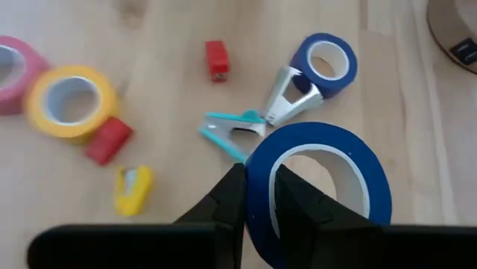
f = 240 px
Question: Jaw opening for the blue tape roll at x=322, y=45? Round it. Spell it out.
Answer: six centimetres

Question: Tell me the distance from the camera to the blue tape roll at x=322, y=45. Round it. Spell it out.
Answer: twenty-four centimetres

